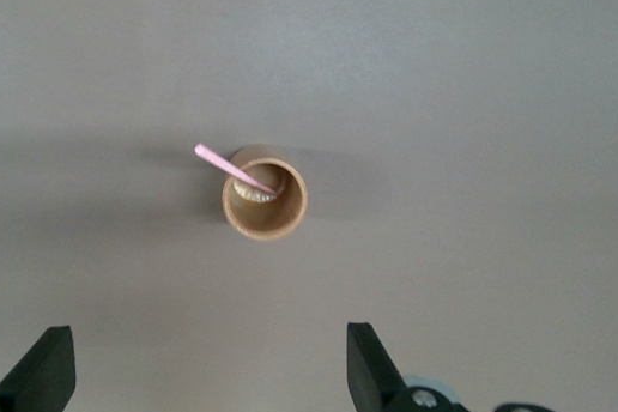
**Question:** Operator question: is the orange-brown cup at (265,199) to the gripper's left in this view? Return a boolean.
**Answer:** False

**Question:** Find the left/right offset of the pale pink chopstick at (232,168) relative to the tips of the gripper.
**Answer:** 0.2 inches to the right.

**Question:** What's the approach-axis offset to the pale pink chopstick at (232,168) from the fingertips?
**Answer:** About 10.7 inches.

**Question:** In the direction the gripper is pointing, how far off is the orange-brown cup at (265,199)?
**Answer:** About 15.6 inches.

